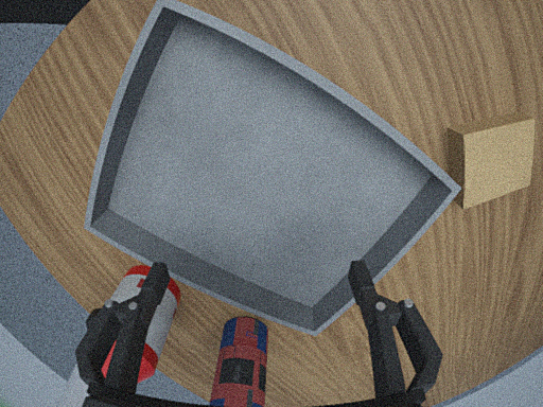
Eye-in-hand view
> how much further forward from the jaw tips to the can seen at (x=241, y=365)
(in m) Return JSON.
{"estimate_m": 0.015}
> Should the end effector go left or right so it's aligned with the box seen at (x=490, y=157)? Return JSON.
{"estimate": "right"}
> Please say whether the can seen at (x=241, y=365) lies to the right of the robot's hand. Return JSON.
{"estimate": false}
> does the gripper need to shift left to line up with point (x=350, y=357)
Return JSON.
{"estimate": false}
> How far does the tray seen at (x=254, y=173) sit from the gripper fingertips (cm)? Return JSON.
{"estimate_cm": 8.3}
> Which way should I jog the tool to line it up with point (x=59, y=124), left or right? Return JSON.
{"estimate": "left"}
